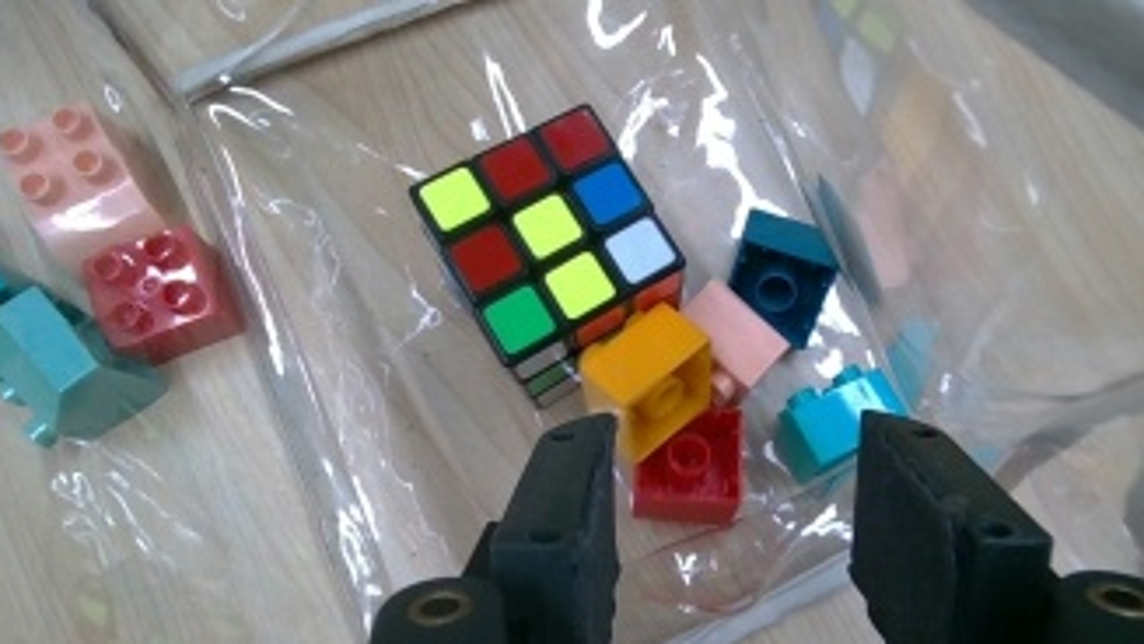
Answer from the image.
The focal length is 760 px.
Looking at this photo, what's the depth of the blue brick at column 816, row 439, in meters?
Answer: ~0.225 meters
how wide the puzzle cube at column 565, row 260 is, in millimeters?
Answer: ~54 millimeters
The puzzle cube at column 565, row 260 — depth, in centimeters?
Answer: ~20.0 centimeters
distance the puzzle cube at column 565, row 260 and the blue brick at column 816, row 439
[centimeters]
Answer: ~8.9 centimeters
